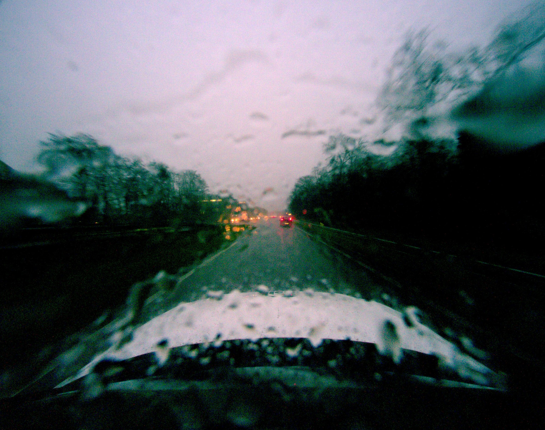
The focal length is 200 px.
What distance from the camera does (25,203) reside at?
119 feet

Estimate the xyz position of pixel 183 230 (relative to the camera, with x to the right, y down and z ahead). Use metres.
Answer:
(-7.42, 1.34, 16.33)

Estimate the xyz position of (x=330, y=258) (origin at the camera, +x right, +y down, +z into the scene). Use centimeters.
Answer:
(182, 150, 683)

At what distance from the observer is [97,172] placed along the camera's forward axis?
125 ft

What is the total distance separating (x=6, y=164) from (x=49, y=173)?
61.8 meters

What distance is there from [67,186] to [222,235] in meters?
45.4

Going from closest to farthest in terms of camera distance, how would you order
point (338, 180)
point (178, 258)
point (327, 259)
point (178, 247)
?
point (327, 259)
point (178, 258)
point (178, 247)
point (338, 180)

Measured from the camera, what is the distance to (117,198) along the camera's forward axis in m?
45.4

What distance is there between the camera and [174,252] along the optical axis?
29.0 ft

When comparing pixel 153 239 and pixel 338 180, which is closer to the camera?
pixel 153 239

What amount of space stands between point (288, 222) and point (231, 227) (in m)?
13.5

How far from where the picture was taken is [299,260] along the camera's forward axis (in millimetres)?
6732

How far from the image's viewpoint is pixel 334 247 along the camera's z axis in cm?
976

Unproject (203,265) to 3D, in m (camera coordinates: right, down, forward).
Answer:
(-2.34, 1.64, 6.52)

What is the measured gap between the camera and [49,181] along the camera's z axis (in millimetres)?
42574

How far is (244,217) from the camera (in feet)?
191

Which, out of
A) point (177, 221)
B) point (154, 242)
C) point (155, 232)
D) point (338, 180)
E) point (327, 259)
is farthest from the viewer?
point (338, 180)

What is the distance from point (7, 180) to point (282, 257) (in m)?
48.5

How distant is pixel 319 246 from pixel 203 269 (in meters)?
10.3

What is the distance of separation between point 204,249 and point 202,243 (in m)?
1.85

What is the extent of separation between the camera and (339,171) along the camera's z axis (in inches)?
1478

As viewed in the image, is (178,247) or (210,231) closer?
(178,247)

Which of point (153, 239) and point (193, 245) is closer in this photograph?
point (193, 245)
